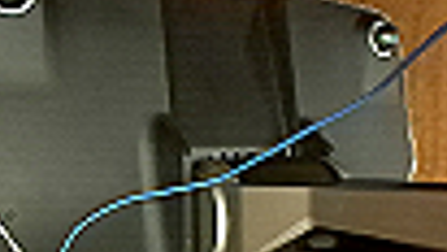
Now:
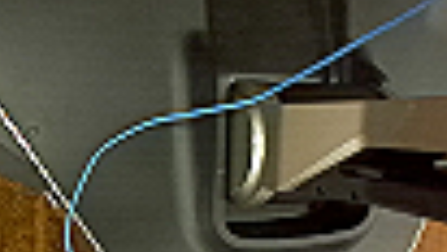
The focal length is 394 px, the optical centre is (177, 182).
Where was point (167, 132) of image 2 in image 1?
[139, 209]
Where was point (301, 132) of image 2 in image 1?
[259, 212]
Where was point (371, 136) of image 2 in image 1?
[317, 218]
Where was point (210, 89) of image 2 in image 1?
[175, 165]
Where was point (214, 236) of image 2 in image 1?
out of view
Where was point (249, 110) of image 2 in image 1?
[213, 188]
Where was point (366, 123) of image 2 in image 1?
[313, 206]
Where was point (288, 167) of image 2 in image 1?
[249, 243]
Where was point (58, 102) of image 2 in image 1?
[34, 187]
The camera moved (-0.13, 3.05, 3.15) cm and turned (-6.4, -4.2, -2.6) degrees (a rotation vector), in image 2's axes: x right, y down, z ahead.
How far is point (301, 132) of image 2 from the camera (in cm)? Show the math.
In image 1: (259, 212)
Lens distortion: small
Corrected for the turn = (259, 212) rotated by (6.4, 4.2, 2.6) degrees = (289, 172)
Shift in y = 172 − 132 = 40 px
Pixels from centre = 172 − 182 = -10 px
Depth = (focal length × move down − pixels from centre × move ahead) / shift = (394 × 3.05 − (-10) × 3.15) / 40 = (1201.7 − (-31.5)) / 40 = 1233.2 / 40 = 30.8 cm
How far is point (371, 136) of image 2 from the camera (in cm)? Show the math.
In image 1: (317, 218)
Lens distortion: small
Corrected for the turn = (317, 218) rotated by (6.4, 4.2, 2.6) degrees = (349, 181)
Shift in y = 181 − 136 = 45 px
Pixels from centre = 181 − 182 = -1 px
Depth = (focal length × move down − pixels from centre × move ahead) / shift = (394 × 3.05 − (-1) × 3.15) / 45 = (1201.7 − (-3.15)) / 45 = 1204.85 / 45 = 26.8 cm
